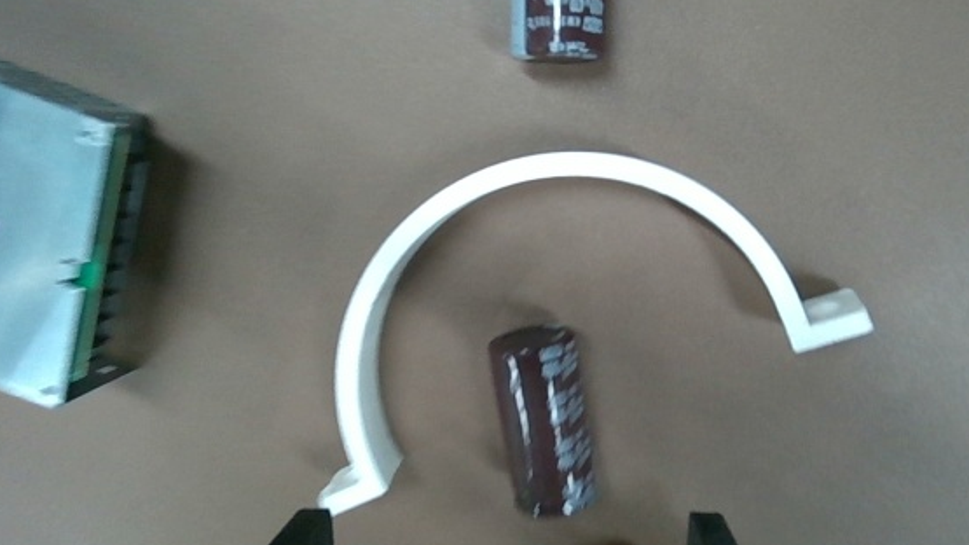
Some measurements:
Question: Let me know the length of the capacitor. (in centimetres) Just the number.
Answer: 6.6

Question: distance from camera to the capacitor, in centimetres? Just the number.
Answer: 22.6

Question: Let me know whether the capacitor exceeds 1.9 cm in width. Return a boolean.
Answer: True

